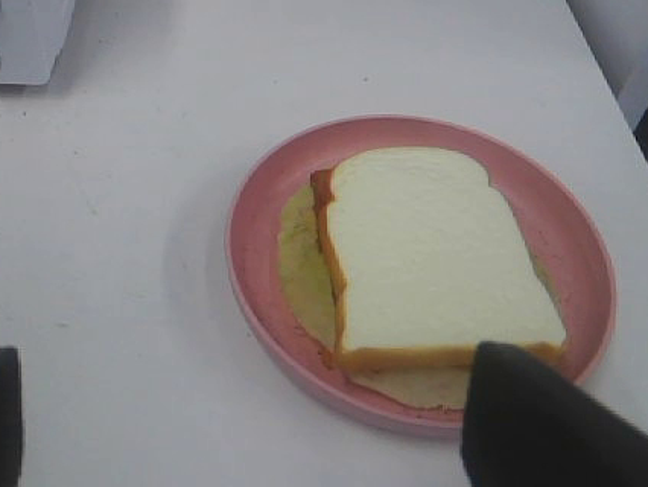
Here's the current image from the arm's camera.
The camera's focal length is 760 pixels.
Q1. gripper to the whole sandwich near (435, 261): go left or go right?
A1. Right.

Q2. Give me the depth of the whole sandwich near (435, 261).
A2. 15.3 in.

